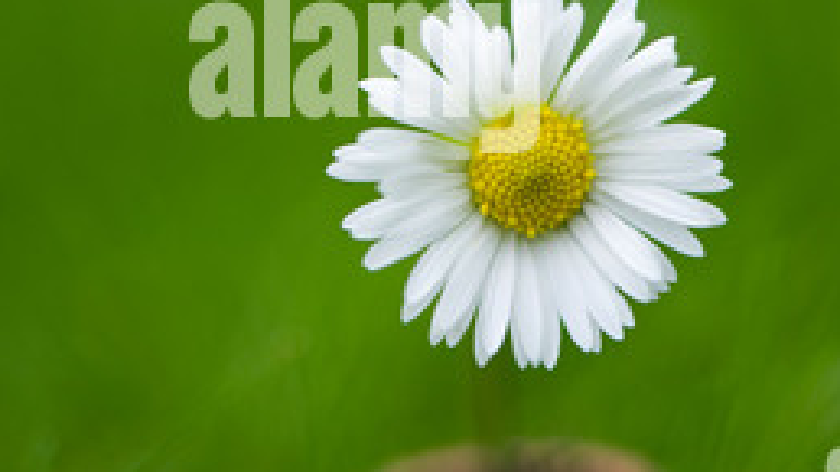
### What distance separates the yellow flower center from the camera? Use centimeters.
15.7 centimetres

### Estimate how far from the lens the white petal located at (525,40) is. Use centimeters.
15.6 centimetres

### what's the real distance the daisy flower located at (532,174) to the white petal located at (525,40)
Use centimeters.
0.8 centimetres

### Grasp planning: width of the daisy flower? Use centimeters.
2.3 centimetres

